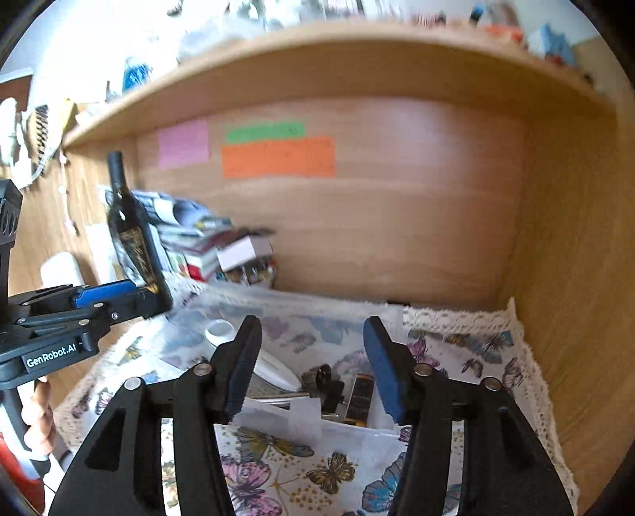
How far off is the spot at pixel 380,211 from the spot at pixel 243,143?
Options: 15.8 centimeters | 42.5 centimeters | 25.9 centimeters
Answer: 25.9 centimeters
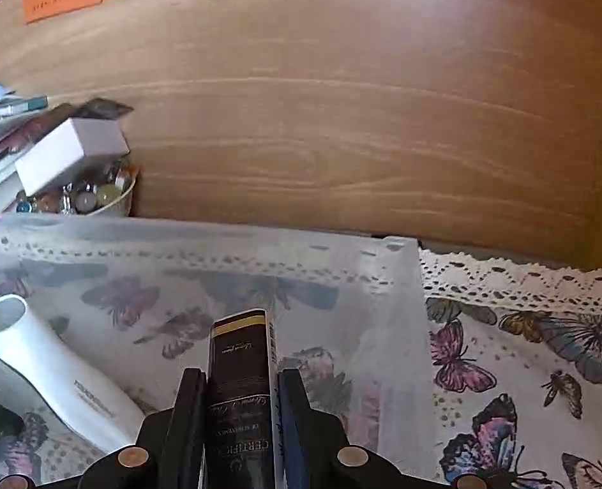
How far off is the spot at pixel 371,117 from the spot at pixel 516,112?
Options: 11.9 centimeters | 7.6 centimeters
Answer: 11.9 centimeters
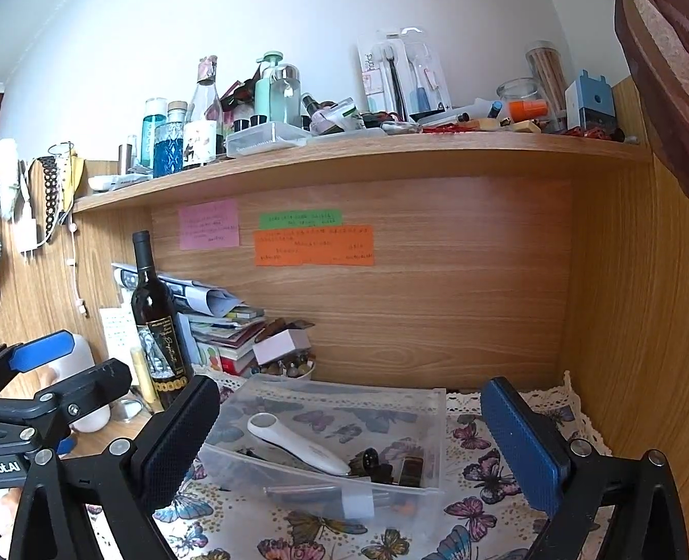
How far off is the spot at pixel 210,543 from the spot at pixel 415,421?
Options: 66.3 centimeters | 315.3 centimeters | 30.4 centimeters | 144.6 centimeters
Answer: 30.4 centimeters
